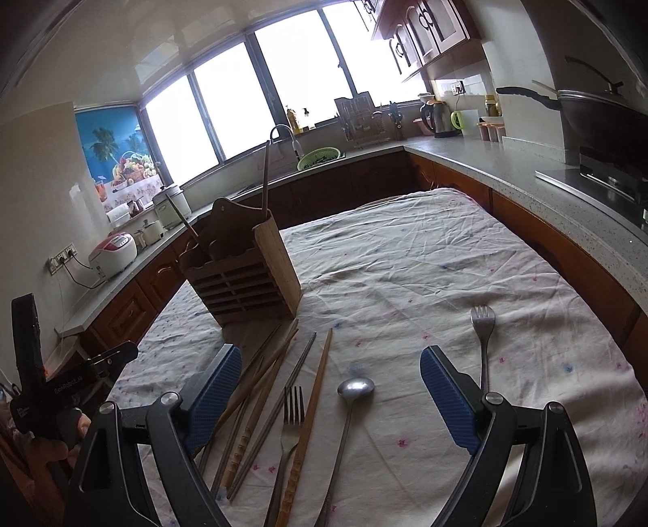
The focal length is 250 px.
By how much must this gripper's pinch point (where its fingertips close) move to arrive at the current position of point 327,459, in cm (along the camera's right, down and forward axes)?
(-0.3, 11.6, 4.2)

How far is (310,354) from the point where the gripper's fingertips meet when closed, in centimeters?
16.6

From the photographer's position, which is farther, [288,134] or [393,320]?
[288,134]

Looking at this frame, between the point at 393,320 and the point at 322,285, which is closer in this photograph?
the point at 393,320

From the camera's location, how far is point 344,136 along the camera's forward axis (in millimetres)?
1683

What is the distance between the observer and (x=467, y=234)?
0.379 m

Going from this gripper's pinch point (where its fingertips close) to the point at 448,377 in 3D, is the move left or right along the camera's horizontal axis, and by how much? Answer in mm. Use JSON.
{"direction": "right", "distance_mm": 45}

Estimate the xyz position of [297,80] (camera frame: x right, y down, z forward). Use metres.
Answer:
(-0.272, -1.685, 1.618)

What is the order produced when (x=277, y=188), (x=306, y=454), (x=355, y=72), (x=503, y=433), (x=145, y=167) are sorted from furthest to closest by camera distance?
(x=145, y=167) → (x=355, y=72) → (x=277, y=188) → (x=306, y=454) → (x=503, y=433)

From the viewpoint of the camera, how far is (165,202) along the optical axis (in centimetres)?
150.4

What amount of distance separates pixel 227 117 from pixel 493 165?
222.6cm

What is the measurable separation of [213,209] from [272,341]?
8.49 inches

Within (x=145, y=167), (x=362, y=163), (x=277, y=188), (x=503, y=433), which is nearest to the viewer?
(x=503, y=433)

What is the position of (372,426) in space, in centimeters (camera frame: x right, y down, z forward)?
(3.7, 12.8, 18.7)

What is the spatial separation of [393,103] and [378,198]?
0.736 m

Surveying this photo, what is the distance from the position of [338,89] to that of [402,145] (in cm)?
98.6

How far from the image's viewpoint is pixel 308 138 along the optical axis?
1.713 m

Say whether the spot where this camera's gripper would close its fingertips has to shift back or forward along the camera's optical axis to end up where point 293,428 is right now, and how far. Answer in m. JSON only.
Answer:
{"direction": "forward", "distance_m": 0.077}

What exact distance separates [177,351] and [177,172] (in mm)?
2480

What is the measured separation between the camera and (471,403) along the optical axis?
0.215 feet

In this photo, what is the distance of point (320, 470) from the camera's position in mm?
163

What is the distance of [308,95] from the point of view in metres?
1.695

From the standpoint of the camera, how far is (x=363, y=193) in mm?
1414

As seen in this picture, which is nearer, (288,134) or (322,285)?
(322,285)

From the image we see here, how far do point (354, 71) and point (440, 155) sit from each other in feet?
4.972

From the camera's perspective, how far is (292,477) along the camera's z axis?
16.1cm

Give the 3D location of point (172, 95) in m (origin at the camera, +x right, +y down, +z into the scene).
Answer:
(-1.571, -1.831, 1.605)
